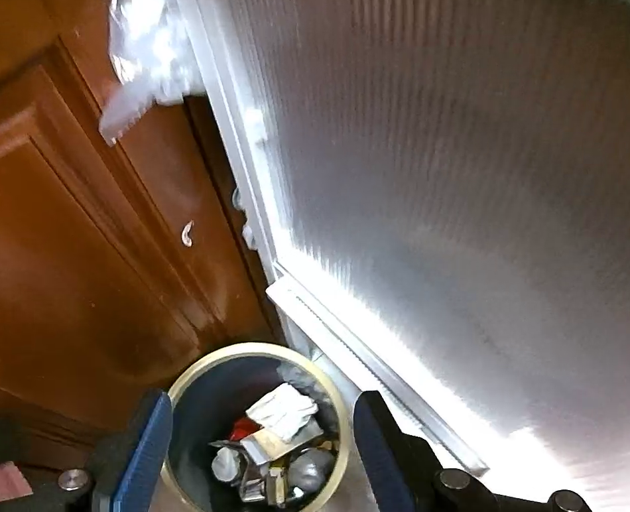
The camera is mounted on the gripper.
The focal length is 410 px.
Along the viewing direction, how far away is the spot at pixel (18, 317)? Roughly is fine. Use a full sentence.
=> The camera sees the spot at pixel (18, 317) at a depth of 24 cm.
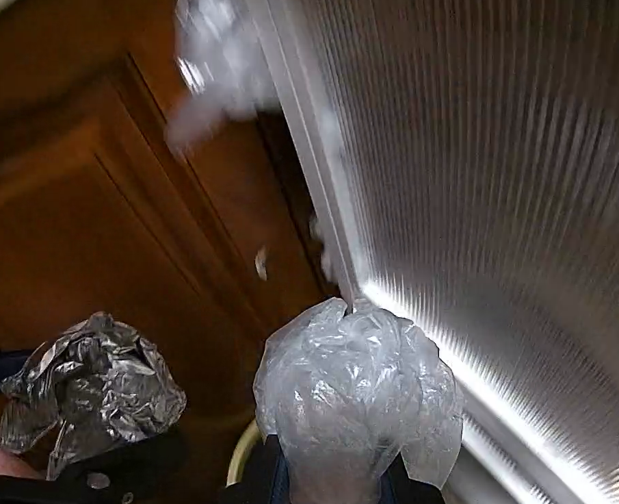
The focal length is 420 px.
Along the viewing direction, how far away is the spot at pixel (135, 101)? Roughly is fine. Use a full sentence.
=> The camera sees the spot at pixel (135, 101) at a depth of 22 cm.
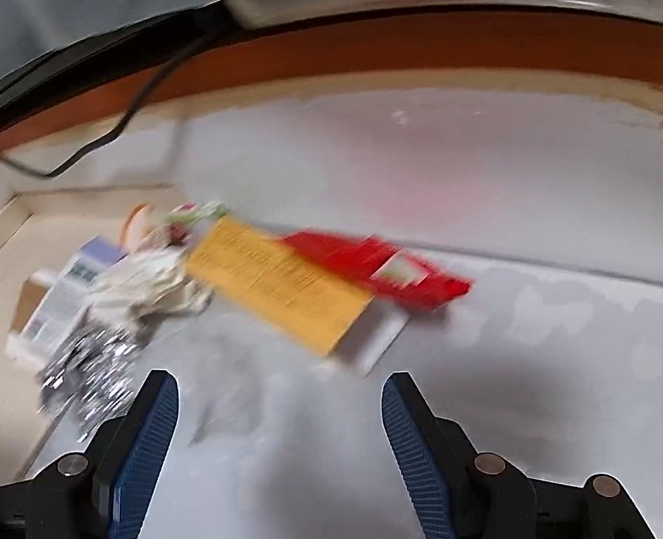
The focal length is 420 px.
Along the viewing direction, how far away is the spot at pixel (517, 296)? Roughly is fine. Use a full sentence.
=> The camera sees the spot at pixel (517, 296) at a depth of 22 cm.
